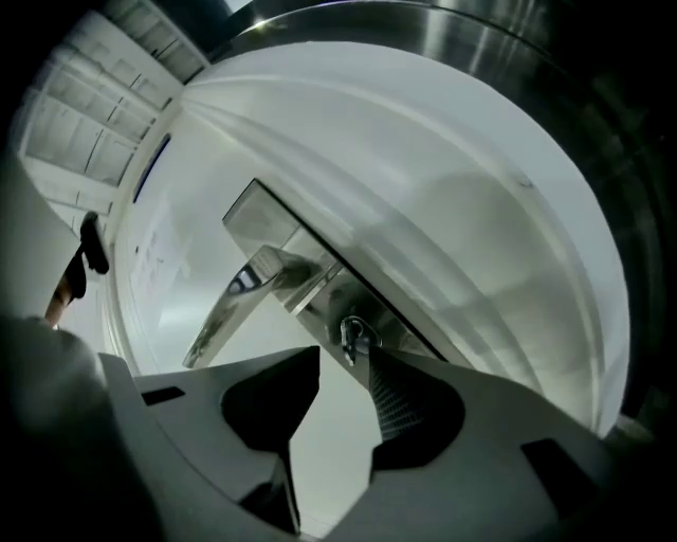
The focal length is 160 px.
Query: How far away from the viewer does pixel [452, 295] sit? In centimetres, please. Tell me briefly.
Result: About 9.4 cm.
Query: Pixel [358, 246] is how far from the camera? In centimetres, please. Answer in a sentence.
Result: That's 13.0 cm.
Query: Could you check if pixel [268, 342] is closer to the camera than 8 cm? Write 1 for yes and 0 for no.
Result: 0
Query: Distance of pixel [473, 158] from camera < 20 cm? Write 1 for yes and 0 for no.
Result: 1
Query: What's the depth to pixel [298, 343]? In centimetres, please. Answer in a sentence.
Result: It's 13.8 cm away.
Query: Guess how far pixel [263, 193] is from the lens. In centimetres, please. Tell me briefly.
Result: Somewhere near 15.1 cm.
